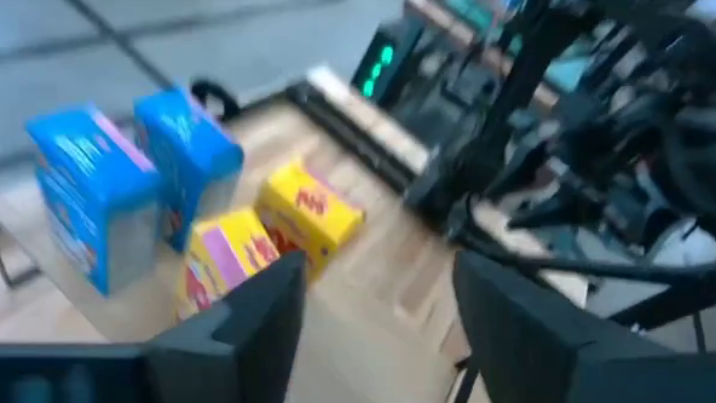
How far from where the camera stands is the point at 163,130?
0.866ft

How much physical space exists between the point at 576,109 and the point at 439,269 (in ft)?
1.256

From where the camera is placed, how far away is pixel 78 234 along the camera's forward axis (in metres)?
0.261

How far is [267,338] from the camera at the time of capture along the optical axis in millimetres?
69

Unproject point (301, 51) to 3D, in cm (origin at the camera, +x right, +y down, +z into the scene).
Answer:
(-39.3, -104.4, 271.3)

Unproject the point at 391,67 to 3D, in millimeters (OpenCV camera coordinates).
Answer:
(177, -719, 2101)

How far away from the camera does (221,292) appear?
8.95 inches

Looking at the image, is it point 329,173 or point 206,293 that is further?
point 329,173

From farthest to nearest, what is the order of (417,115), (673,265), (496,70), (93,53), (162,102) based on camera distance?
(417,115)
(93,53)
(496,70)
(673,265)
(162,102)

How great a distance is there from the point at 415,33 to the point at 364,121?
1.081 m

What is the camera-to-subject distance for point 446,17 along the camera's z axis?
167.2 cm

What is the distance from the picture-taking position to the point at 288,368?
0.087m

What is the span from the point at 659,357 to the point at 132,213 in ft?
0.874

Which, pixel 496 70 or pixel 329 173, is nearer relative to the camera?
pixel 329 173

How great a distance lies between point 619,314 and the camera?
26.22 inches

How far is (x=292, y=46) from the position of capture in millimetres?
2694

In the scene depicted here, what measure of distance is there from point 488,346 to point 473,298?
11 mm

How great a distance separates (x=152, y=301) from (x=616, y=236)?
407mm

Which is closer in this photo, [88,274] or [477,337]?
[477,337]

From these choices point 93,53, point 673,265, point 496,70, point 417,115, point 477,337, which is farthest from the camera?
point 417,115

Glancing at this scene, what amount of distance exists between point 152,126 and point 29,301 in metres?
0.287

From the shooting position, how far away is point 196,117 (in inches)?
10.87

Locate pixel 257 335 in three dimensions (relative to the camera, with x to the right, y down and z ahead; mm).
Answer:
(-16, 22, 63)
